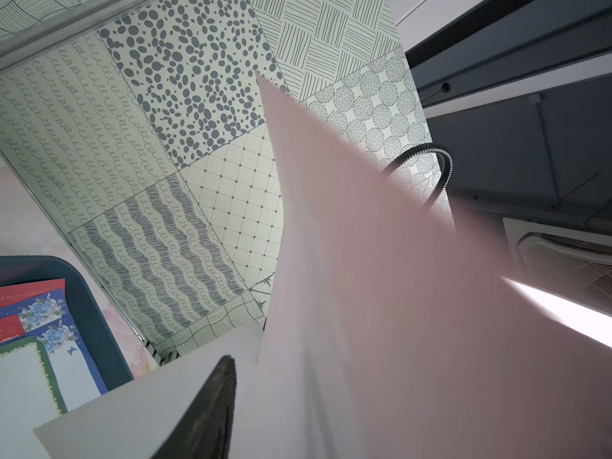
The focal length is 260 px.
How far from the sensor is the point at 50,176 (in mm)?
545

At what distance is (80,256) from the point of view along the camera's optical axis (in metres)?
0.558

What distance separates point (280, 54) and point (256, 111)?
0.471 feet

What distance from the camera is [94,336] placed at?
0.396m

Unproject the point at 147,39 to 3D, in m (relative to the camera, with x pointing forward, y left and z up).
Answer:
(0.549, 0.359, 0.403)

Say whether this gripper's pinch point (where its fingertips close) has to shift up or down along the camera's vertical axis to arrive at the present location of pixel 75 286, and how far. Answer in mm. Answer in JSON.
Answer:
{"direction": "down", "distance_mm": 39}

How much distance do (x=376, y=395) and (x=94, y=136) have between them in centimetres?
73.2

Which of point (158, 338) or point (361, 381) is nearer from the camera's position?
point (361, 381)

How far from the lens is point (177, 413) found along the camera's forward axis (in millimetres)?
104

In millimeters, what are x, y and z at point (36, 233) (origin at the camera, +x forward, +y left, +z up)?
(442, 501, -7)

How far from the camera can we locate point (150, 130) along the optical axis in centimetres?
58.3

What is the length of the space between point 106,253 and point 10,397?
1.244ft

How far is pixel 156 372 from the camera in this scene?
117mm

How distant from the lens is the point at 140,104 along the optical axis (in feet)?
1.863

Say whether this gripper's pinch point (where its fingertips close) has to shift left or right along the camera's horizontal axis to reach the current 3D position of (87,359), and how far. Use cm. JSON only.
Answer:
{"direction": "left", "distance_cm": 33.9}

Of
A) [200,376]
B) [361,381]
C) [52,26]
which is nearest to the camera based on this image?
[361,381]

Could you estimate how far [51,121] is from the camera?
1.724 ft

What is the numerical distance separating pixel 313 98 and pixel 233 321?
2.032 ft

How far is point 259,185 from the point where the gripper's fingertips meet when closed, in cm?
61.6

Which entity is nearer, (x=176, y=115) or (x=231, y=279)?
(x=176, y=115)

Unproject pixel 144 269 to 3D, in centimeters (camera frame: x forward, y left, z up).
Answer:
(64.1, 42.2, -9.8)

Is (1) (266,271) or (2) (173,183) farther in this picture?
(1) (266,271)

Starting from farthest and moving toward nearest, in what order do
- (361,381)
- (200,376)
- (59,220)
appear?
(59,220) → (200,376) → (361,381)

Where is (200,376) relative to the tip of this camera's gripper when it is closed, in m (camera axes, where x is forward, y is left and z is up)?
(0.018, 0.041, -0.014)

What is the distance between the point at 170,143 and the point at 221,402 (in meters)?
0.654

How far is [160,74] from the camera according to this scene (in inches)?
22.39

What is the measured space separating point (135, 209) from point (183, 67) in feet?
1.112
